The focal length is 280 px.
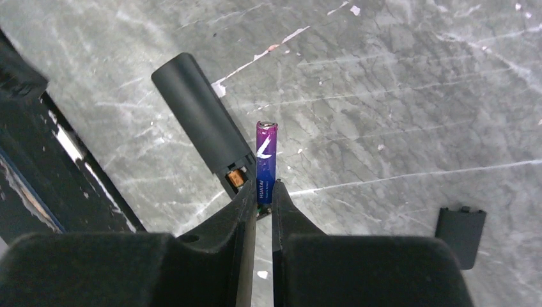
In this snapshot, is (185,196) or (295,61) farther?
(185,196)

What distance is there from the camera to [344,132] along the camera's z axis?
0.767ft

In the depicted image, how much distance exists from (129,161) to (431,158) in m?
0.264

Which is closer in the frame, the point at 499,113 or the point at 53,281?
the point at 53,281

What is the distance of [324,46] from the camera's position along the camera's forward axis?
8.66 inches

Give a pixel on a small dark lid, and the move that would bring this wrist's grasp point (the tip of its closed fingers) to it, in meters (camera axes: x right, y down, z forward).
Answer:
(461, 233), offset (0.171, 0.054, 0.095)

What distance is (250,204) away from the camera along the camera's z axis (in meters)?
0.108

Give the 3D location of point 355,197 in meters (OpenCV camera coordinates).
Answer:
(0.071, 0.041, 0.246)

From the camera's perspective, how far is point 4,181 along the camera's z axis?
25.0 centimetres

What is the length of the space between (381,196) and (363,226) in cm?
3.2

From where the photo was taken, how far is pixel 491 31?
21.3 centimetres

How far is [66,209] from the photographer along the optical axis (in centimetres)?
25.9

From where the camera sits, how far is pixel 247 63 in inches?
8.87

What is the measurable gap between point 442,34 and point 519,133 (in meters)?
0.107

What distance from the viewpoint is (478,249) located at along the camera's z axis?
251 mm

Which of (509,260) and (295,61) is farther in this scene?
(509,260)

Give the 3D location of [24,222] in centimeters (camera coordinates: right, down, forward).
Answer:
(-23.6, 6.6, 25.8)

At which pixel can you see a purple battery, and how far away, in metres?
(266, 163), 0.139 metres

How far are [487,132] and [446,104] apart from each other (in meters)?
0.043
